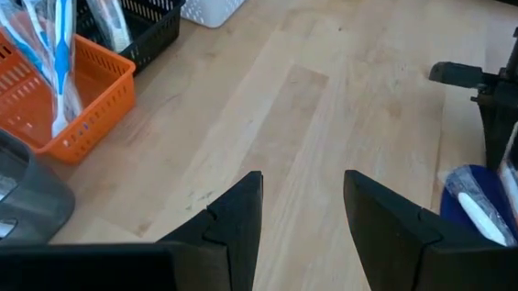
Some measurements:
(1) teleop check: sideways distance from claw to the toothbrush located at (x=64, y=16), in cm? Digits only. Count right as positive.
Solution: -21.8
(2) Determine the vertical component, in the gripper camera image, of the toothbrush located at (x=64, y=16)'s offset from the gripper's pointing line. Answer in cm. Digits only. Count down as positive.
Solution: -6.1
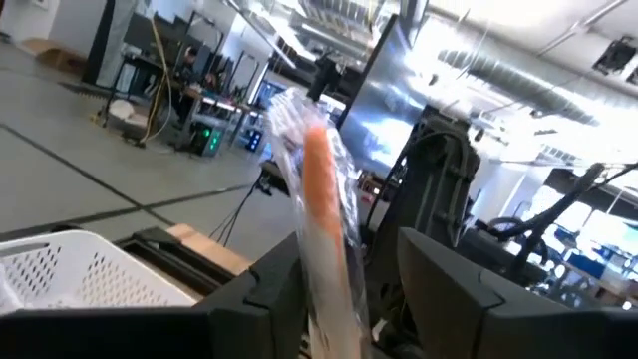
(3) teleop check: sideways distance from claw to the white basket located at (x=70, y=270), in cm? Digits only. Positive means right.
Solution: -31.4
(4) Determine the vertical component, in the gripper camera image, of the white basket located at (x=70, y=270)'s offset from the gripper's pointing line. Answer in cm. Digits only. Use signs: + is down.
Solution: 17.5
